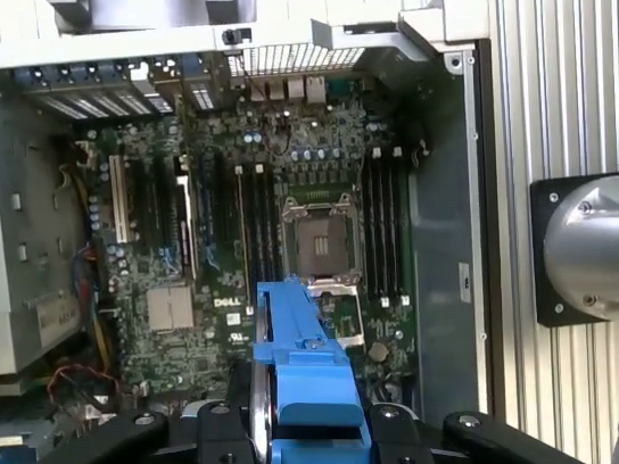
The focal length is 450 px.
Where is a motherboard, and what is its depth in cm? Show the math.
Location: (211, 205)
Edge pixels: (95, 244), (409, 239)
Span in the image = √((409 − 95)² + (244 − 239)²) = 314 px
Real span ≈ 31.8 cm
Depth = focal length × real span ÷ span in the image = 450 × 31.8 ÷ 314 = 45.6 cm
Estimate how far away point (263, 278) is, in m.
0.46
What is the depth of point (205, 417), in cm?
10.3
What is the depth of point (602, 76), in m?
0.47
